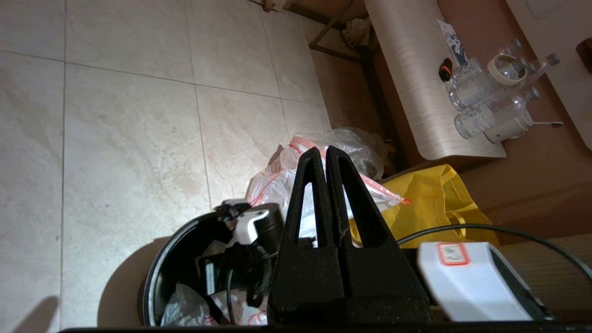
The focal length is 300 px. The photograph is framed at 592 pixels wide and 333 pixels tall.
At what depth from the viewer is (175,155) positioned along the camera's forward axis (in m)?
0.789

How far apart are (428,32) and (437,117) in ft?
1.244

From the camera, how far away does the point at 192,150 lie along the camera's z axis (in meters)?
0.824

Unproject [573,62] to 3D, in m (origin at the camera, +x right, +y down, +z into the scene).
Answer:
(0.730, -0.282, 0.786)

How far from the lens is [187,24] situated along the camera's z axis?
3.256 ft

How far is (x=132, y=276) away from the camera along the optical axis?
63.6 centimetres

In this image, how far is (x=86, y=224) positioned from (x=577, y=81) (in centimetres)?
122.8

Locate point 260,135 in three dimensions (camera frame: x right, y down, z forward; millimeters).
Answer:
(-112, -110, 968)

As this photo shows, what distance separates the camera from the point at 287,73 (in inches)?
45.84

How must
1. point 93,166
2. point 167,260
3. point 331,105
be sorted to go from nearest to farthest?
1. point 167,260
2. point 93,166
3. point 331,105

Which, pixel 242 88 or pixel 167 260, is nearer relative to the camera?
pixel 167 260

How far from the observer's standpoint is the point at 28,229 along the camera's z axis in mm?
571

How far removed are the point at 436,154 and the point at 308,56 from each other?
748 mm

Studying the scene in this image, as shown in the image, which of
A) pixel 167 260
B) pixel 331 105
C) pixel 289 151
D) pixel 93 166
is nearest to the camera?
pixel 167 260

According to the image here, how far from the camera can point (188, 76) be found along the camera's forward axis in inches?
35.93

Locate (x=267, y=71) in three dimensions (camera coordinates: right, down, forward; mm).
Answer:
(-104, -360, 1106)

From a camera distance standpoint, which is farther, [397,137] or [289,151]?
[397,137]

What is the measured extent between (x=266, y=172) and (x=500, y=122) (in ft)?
2.179

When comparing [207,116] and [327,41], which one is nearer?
[207,116]

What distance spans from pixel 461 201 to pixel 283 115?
0.619 m

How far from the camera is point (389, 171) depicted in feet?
3.654

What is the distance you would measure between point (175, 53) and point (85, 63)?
0.808 feet

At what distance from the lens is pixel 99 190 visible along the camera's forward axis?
0.660 metres
